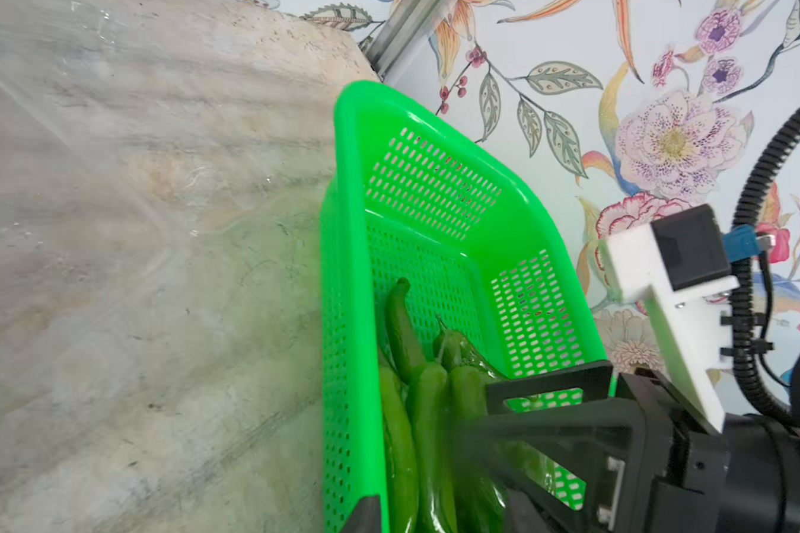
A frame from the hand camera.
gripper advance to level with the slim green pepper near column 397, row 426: 9.8 centimetres
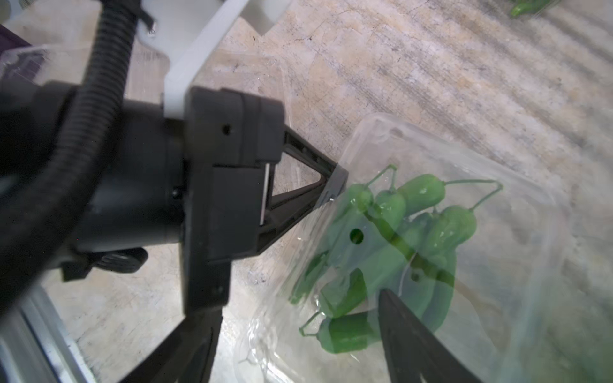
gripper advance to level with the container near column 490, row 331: 5.1 centimetres
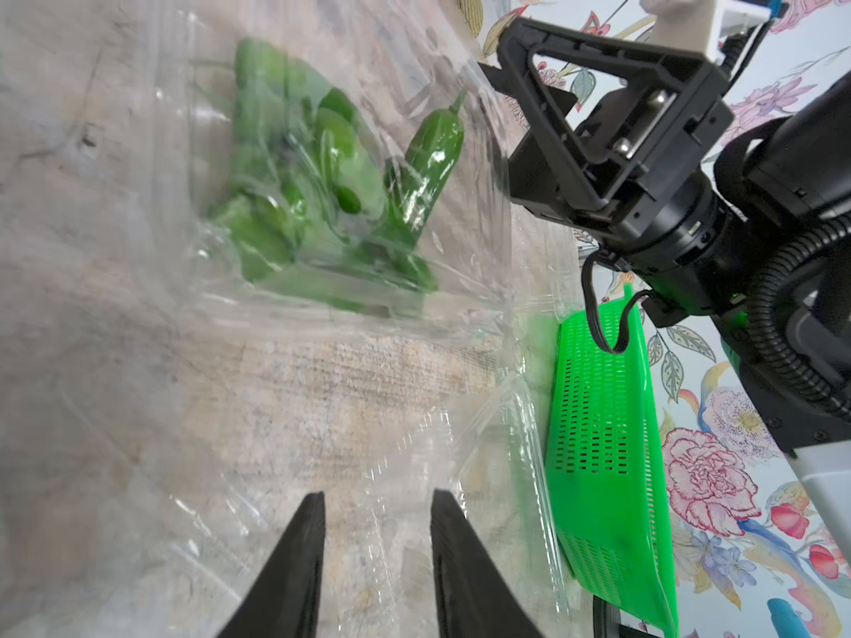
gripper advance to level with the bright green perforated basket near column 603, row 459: 19.4 centimetres
